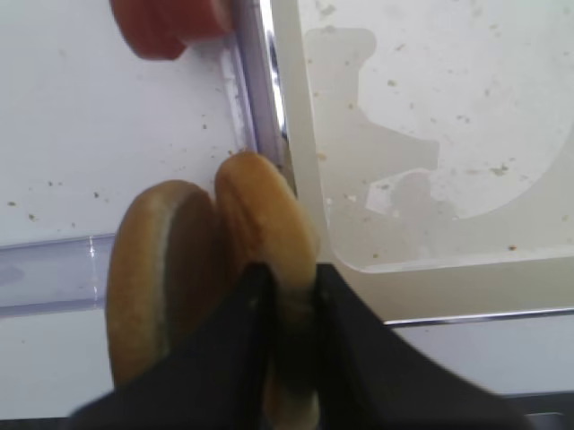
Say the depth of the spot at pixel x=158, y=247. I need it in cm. 11.2 centimetres
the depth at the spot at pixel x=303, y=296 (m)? 0.107 metres
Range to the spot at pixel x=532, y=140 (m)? 0.167 metres
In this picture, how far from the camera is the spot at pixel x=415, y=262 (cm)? 18.6 centimetres
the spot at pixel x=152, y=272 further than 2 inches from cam yes
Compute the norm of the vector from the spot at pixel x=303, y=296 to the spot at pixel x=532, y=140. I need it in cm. 11.6 centimetres
